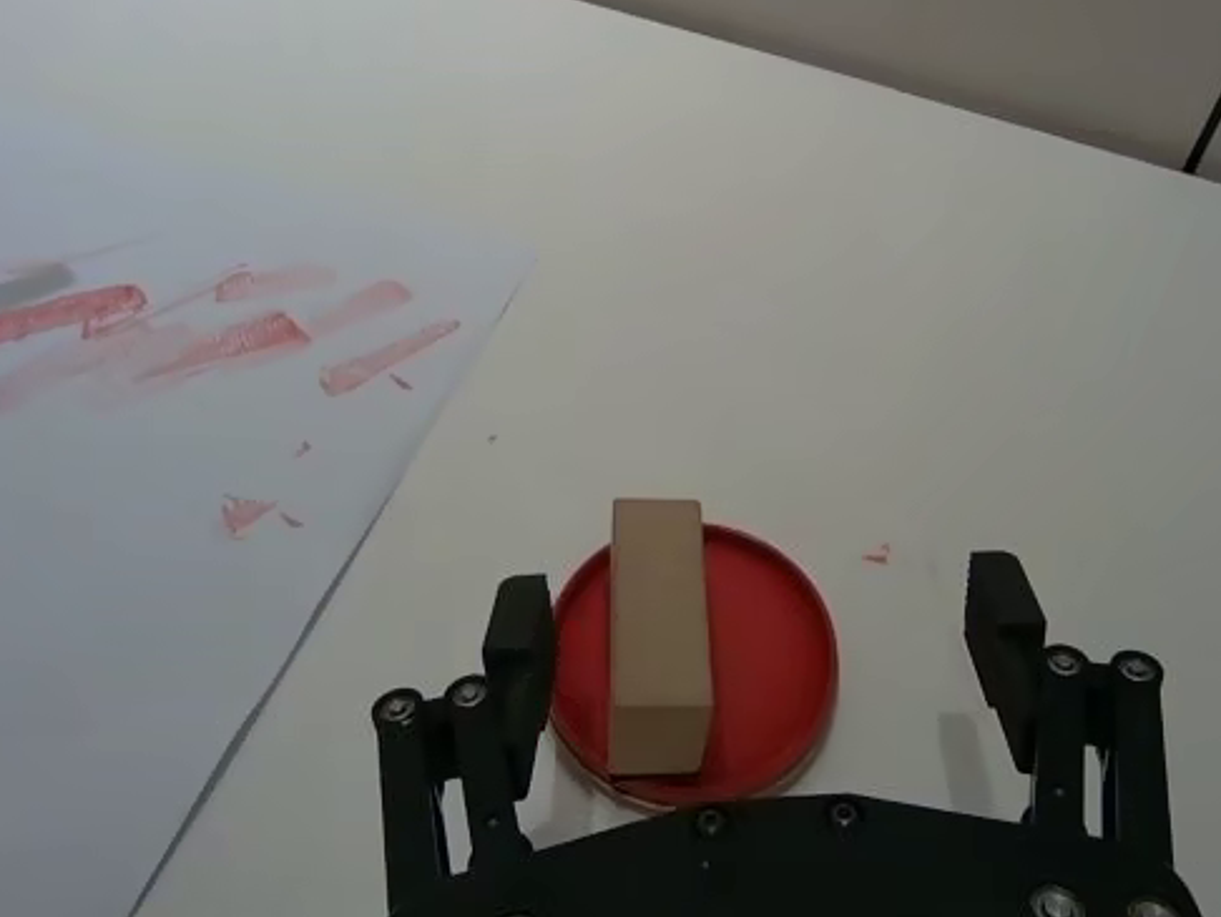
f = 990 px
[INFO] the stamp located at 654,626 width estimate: 1.9 centimetres.
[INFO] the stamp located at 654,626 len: 5.6 centimetres.
